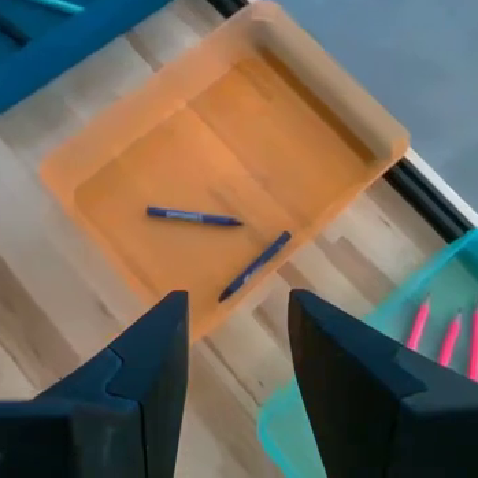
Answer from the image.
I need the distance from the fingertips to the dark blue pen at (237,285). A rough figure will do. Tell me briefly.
0.29 metres.
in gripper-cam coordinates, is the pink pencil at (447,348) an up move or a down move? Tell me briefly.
Down, toward the pink pencil at (447,348).
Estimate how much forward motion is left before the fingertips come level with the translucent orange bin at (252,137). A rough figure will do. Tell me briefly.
The translucent orange bin: 0.34 metres.
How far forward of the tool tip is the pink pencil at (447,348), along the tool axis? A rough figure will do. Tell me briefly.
The pink pencil at (447,348): 0.23 metres.
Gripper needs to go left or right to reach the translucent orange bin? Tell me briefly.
Going by the photo, right.
